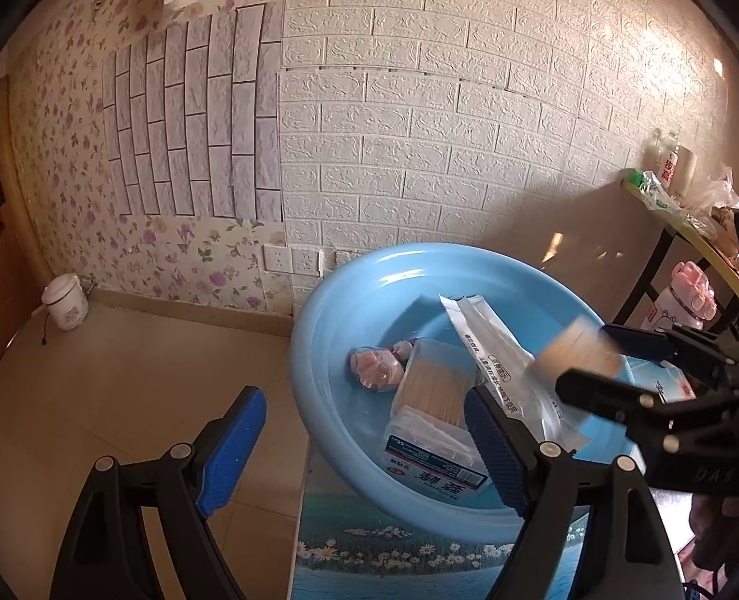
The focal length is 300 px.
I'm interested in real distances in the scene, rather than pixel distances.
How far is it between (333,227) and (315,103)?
1.054 ft

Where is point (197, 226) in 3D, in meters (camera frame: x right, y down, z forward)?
(-0.516, -0.227, 0.772)

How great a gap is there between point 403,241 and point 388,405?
22.81 inches

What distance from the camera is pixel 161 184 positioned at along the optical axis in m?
0.681

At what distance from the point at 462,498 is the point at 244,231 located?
81.1cm

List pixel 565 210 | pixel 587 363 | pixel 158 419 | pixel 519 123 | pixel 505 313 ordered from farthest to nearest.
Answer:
1. pixel 158 419
2. pixel 565 210
3. pixel 519 123
4. pixel 505 313
5. pixel 587 363

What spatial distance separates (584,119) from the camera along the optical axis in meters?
0.470

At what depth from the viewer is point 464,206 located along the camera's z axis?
0.673 metres

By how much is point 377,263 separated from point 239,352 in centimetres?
89.1

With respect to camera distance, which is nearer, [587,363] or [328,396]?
[587,363]

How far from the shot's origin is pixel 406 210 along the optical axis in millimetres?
700

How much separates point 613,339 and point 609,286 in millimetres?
884

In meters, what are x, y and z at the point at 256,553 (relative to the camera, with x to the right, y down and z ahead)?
(-0.283, 0.633, 0.500)

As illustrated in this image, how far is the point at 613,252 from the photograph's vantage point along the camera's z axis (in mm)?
671

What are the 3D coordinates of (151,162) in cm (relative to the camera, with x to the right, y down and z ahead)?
(-63.8, -41.2, 63.4)

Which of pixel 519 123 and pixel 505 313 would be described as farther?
pixel 519 123

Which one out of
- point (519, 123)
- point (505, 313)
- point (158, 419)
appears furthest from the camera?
point (158, 419)

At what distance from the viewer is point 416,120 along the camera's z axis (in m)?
0.557

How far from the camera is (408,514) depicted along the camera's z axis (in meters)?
0.097

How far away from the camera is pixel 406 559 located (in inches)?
5.59

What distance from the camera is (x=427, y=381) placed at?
22.4 centimetres

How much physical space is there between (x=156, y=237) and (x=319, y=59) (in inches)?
29.74

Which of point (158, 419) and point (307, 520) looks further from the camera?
point (158, 419)
